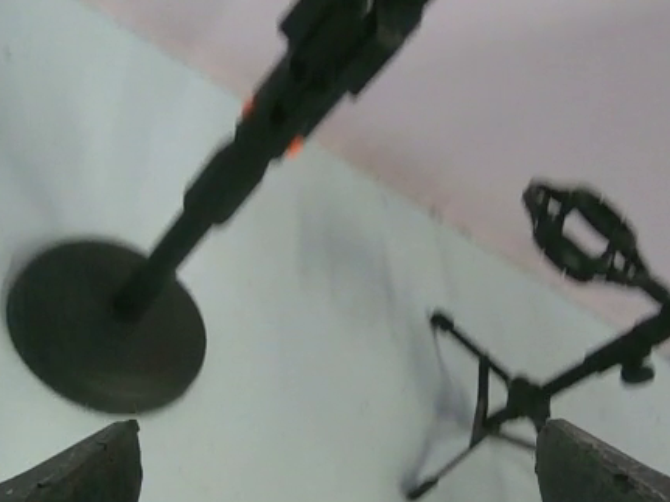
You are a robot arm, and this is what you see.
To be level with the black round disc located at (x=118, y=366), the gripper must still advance 0.141m.
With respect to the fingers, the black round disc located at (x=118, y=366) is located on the left.
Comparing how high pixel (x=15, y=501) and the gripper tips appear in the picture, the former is lower.
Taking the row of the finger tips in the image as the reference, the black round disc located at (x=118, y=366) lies above it.
